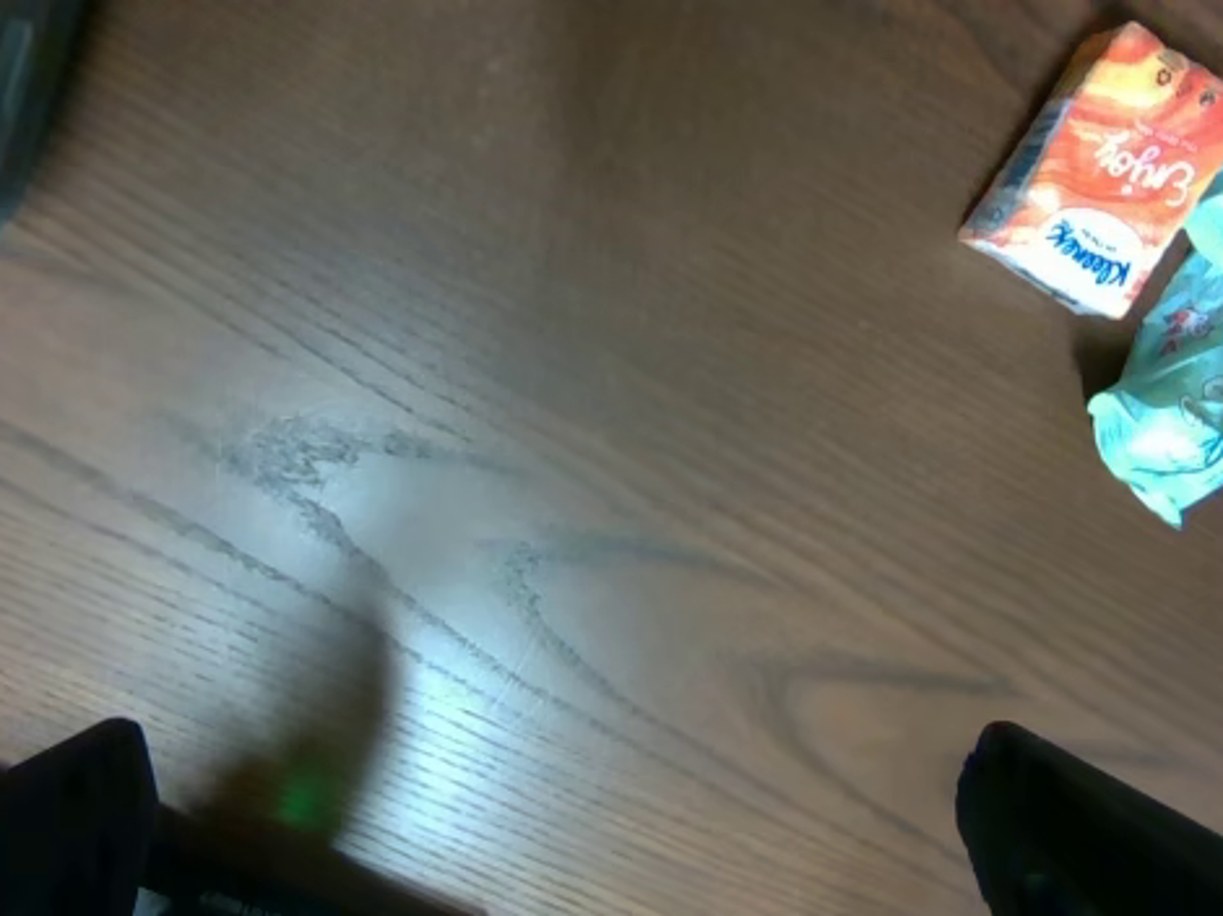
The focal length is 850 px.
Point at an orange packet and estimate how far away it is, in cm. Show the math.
Position in the image: (1141, 126)
Opposite edges: (1037, 123), (1182, 219)
Size in pixels = √((1182 - 1037)² + (219 - 123)²) = 174 px
Physical size ≈ 5.3 cm
Distance from the camera = focal length · physical size / size in pixels = 850 · 5.3 / 174 = 25.9 cm
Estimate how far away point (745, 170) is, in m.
0.280
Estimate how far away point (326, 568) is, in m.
0.316
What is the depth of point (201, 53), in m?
0.266
